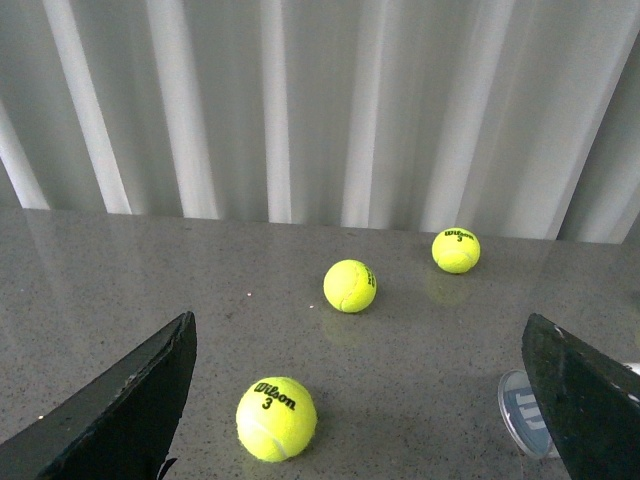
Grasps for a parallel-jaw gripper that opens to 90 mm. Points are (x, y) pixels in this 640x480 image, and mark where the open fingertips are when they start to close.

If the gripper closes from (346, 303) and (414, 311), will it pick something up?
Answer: No

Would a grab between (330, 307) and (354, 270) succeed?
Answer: Yes

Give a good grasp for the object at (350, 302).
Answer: [[318, 282], [381, 290]]

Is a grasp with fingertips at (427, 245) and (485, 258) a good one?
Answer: Yes

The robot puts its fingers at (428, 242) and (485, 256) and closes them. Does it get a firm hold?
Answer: Yes

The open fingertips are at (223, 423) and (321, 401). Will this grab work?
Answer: Yes

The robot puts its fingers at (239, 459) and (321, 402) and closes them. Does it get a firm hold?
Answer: Yes

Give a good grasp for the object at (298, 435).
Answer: [[224, 425], [328, 420]]

